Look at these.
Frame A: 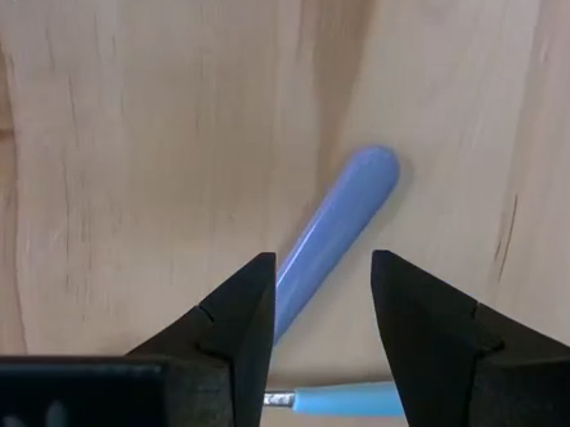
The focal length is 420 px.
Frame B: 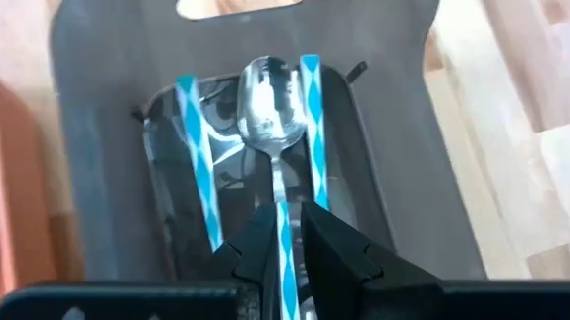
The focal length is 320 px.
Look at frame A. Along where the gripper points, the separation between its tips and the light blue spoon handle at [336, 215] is 3.4 cm.
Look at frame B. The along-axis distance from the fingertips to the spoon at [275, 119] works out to 5.3 cm.
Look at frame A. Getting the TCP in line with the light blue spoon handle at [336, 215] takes 0.5 cm to the right and 0.2 cm up.
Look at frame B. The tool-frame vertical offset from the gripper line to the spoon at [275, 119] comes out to 2.3 cm up.
